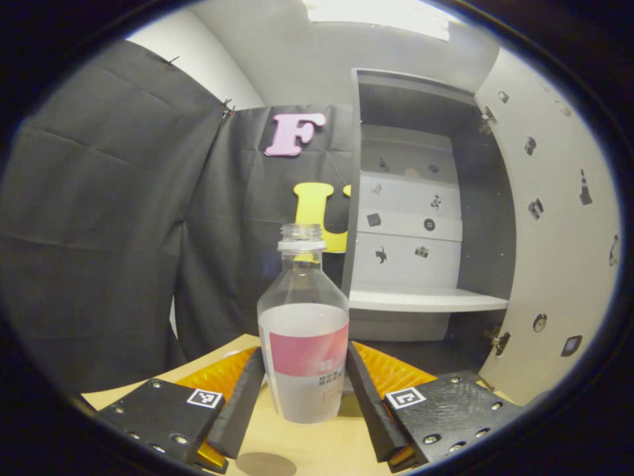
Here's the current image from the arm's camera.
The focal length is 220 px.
From the viewpoint of this photo, pixel (182, 301) is 25.2 centimetres away.
Going straight from the cabinet near (412, 218) to pixel (336, 190) covers 11.4 centimetres.
The cabinet near (412, 218) has a depth from the camera of 20.1 centimetres.
Ranking pixel (283, 213) and pixel (436, 320) by depth, the farther comes out as pixel (283, 213).
Measured point to point, pixel (182, 301) and pixel (343, 238) are 25.1 centimetres apart.
Pixel (283, 213) lies at a distance from pixel (142, 188) of about 19.9 centimetres.
Pixel (142, 188) sits 19.6 centimetres from the camera.
In camera coordinates, pixel (441, 184) has a depth of 20.2 centimetres.
